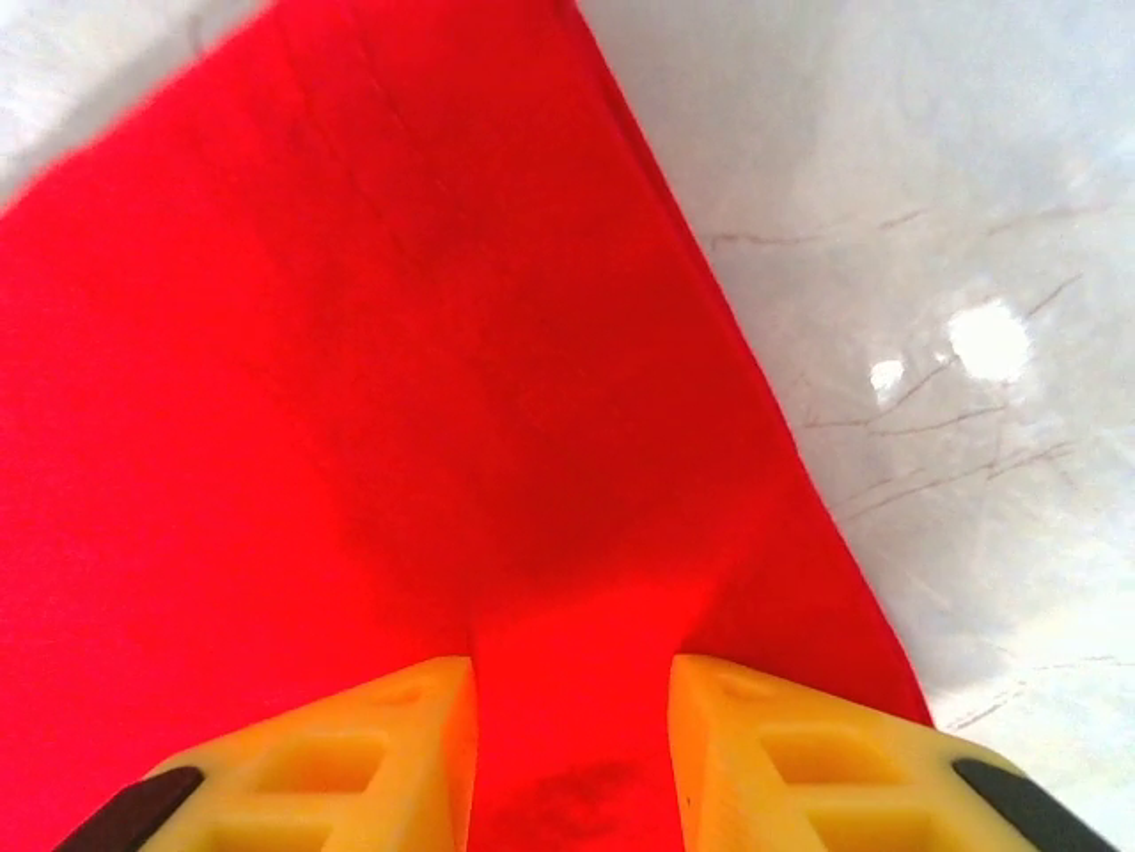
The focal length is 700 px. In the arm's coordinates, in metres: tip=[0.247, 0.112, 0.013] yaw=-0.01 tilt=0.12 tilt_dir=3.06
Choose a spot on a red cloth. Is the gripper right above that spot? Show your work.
Red cloth: pixel (392, 355)
Where the gripper would land: (570, 691)
Gap right in the picture: about -0.018 m
Gap up in the picture: about 0.047 m
Picture right, in the arm's axes = (cos(yaw), sin(yaw)) = (cos(-0.01), sin(-0.01)) = (1.000, -0.010)
Picture up, in the arm's axes = (-sin(yaw), cos(yaw)) = (0.010, 1.000)
Move = gap right * picture right + gap up * picture up = -0.018 * (1.000, -0.010) + 0.047 * (0.010, 1.000) = (-0.018, 0.047) m
Goal = tip + move = (0.247, 0.112) + (-0.018, 0.047) = (0.229, 0.159) m
Length of the move = sqrt((-0.018)^2 + 0.047^2) = 0.050 m
Lined up (within 0.02 m)? 0.050 >= 0.02, so no
